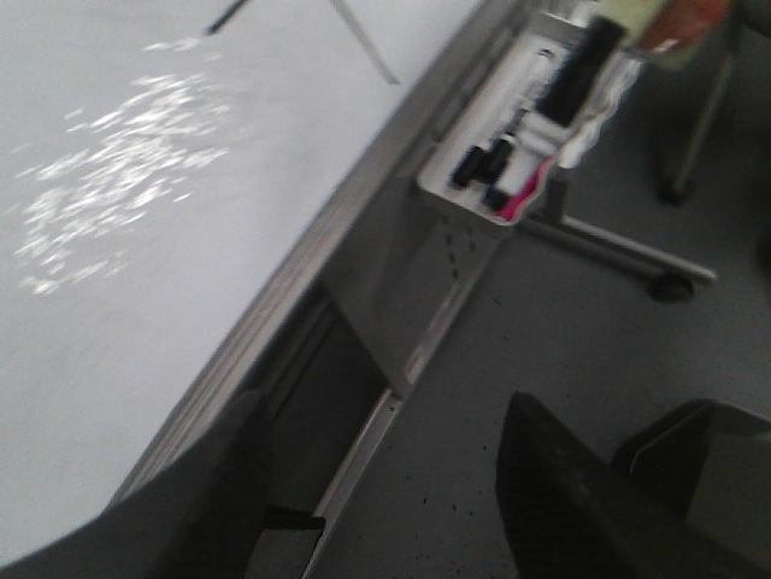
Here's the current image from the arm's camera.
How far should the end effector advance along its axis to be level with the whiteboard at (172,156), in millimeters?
about 151 mm

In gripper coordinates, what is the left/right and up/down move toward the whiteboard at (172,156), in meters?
0.086 m to the left / 0.027 m up

